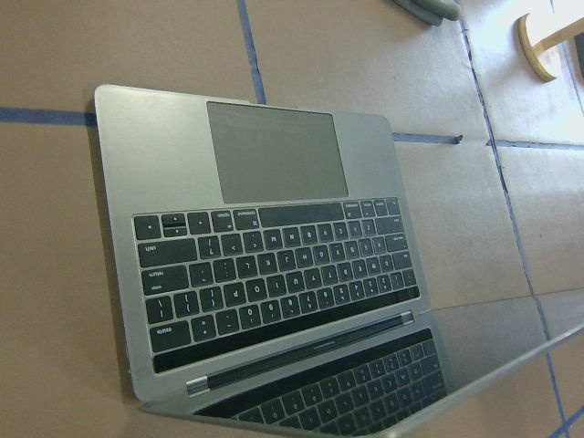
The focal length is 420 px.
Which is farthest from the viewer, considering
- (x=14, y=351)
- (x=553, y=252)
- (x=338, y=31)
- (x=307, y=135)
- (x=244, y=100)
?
(x=553, y=252)

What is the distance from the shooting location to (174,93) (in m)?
0.326

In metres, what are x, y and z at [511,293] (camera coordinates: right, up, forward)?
(0.290, -0.095, 0.562)

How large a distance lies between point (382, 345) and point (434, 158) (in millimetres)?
253

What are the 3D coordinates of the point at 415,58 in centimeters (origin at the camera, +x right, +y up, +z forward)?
(15.8, 20.9, 54.6)

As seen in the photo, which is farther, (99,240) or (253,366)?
(253,366)

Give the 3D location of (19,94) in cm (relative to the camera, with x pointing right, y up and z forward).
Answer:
(-17.3, 8.1, 26.8)

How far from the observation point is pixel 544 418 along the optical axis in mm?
544

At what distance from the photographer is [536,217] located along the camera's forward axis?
65.1 centimetres

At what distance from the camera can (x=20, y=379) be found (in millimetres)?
239

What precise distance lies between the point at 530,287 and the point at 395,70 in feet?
1.166

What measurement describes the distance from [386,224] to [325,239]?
0.084 meters

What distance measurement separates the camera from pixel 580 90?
2.949 feet

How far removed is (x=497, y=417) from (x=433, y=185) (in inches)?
10.93

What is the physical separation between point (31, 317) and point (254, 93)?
246 mm

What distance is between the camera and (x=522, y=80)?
0.730m

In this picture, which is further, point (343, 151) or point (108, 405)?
point (343, 151)

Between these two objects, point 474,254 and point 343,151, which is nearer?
point 343,151

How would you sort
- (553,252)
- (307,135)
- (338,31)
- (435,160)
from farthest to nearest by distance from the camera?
(553,252), (435,160), (338,31), (307,135)

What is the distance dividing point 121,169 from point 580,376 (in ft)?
2.271

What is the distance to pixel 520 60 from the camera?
74.4 centimetres

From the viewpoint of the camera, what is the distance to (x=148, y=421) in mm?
272

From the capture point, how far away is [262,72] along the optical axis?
39.1cm
